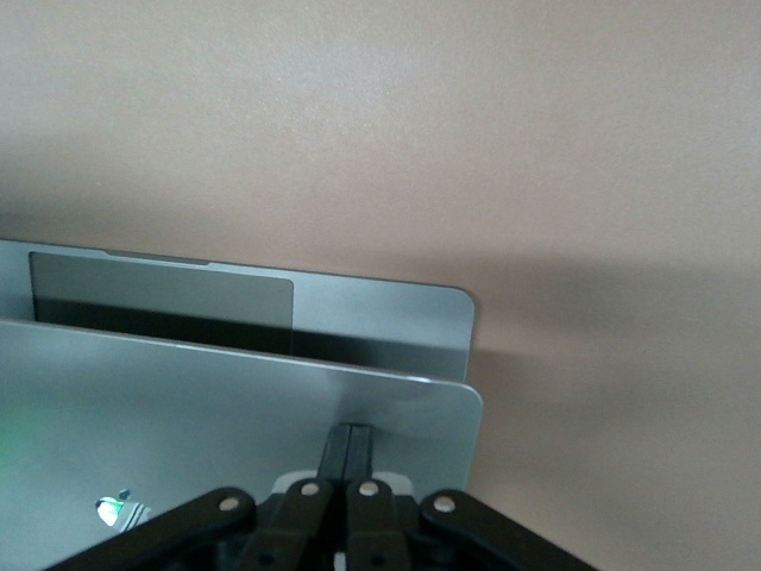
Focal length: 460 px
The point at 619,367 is 0mm above the work surface.
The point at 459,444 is 65mm above the work surface.
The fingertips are 68mm off the work surface.
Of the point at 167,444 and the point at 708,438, the point at 708,438 is lower.
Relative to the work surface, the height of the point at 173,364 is 68mm.
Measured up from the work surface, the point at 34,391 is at 66mm.
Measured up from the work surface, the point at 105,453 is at 66mm.
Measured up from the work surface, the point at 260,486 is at 66mm.
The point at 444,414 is 67mm above the work surface.
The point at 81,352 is 67mm above the work surface.
